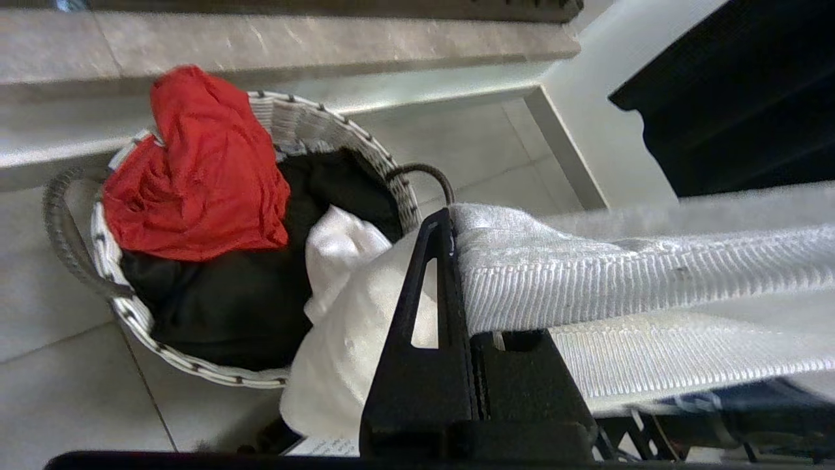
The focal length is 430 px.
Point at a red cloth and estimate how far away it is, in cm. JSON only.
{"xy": [198, 191], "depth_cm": 44.4}
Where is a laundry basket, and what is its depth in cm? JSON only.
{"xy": [294, 118], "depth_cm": 59.9}
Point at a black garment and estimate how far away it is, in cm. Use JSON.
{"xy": [224, 302], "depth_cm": 44.0}
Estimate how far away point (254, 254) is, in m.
0.481
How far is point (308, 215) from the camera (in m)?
0.548
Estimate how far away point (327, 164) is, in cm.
59.1
